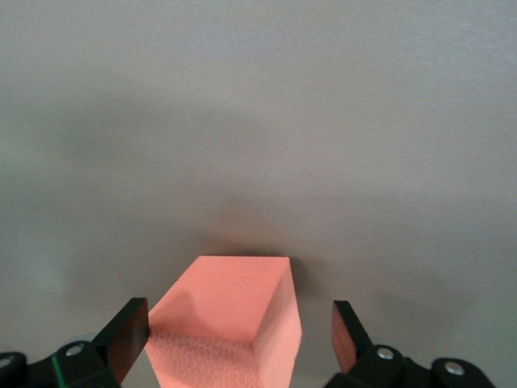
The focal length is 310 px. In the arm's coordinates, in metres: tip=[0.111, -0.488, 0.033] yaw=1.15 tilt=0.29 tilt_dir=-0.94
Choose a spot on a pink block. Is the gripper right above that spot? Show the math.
Pink block: at (224, 325)
Spot straight below the gripper: (241, 315)
Gap right in the image ~ -0.002 m
Gap up in the image ~ 0.014 m, after correcting for the viewing angle (in raw pixels, the point is below the landing spot)
Image right, in the arm's axes = (cos(yaw), sin(yaw)) = (cos(1.15), sin(1.15)) = (0.408, 0.913)
Image up, in the arm's axes = (-sin(yaw), cos(yaw)) = (-0.913, 0.408)
Move = gap right * image right + gap up * image up = -0.002 * (0.408, 0.913) + 0.014 * (-0.913, 0.408) = (-0.014, 0.004) m
New position = tip + move = (0.111, -0.488) + (-0.014, 0.004) = (0.097, -0.484) m
Distance to move = sqrt((-0.014)**2 + 0.004**2) = 0.015 m
Lined up (within 0.02 m)? 0.015 < 0.02, so yes
